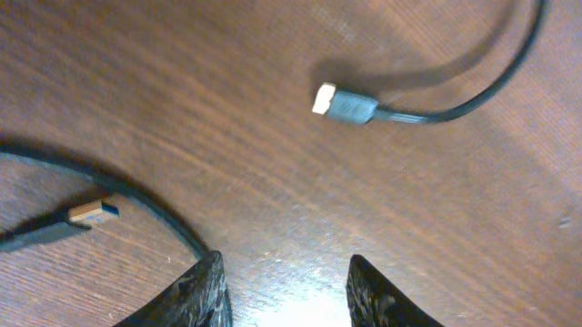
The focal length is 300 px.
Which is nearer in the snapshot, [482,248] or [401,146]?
[401,146]

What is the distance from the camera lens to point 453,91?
164 mm

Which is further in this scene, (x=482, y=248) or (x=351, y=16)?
(x=482, y=248)

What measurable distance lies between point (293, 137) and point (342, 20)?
6.1 cm

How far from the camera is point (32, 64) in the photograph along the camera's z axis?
111 millimetres

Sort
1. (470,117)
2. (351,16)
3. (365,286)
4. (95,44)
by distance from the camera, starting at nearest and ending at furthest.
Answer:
(365,286) < (95,44) < (351,16) < (470,117)

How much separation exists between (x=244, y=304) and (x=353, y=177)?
87 mm

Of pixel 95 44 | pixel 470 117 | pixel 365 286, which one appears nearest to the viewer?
pixel 365 286

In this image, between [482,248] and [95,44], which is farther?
[482,248]

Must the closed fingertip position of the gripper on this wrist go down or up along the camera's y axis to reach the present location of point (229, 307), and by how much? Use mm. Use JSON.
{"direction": "down", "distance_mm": 39}

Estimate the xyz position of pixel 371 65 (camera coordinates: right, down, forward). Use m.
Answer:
(0.040, -0.049, 0.148)

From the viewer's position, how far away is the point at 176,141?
130 mm

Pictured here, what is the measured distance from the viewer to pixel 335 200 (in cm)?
15.5

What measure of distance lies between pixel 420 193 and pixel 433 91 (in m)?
0.058

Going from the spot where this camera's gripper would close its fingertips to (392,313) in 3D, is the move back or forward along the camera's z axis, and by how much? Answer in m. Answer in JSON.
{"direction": "back", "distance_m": 0.035}

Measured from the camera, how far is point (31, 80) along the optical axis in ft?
0.368

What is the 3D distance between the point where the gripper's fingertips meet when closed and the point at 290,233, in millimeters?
56

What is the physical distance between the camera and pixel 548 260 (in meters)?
0.209

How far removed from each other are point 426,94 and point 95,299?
7.52 inches

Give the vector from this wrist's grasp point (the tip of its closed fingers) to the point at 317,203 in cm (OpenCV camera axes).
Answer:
(1.4, -1.3, 5.8)

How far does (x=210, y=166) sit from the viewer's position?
13.5cm

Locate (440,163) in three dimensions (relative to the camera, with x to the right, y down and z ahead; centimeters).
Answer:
(8.6, -0.1, 16.9)

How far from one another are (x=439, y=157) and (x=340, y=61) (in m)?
0.081

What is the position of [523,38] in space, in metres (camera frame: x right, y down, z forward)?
(0.135, -0.073, 0.171)

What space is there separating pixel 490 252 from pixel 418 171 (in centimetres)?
8.4

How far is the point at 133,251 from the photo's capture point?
0.435 feet

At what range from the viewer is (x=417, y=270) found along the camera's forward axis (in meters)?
0.178
